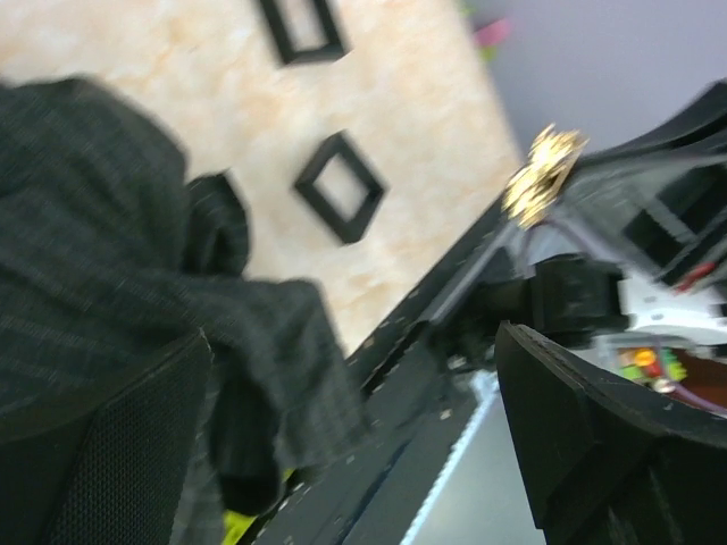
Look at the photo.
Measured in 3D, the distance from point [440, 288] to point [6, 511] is 47 centimeters.
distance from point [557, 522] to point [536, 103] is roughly 71 centimeters
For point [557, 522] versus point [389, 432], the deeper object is point [389, 432].
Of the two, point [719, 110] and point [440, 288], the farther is point [440, 288].
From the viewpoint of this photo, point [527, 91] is 71 centimeters away.
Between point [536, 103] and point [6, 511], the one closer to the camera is point [6, 511].
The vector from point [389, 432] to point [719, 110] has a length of 32 centimeters.
